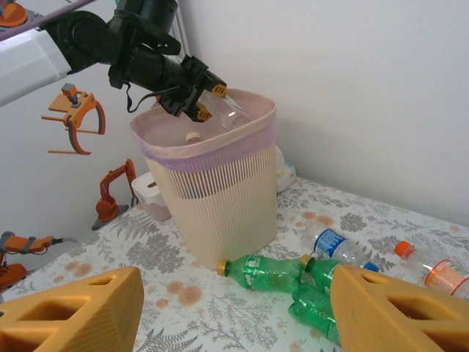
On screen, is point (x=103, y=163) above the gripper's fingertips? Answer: yes
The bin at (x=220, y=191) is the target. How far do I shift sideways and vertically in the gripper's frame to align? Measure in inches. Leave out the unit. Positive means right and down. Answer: -1.0, 6.6
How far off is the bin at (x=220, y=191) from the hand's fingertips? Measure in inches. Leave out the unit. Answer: 15.6
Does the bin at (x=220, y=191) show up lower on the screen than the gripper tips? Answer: no
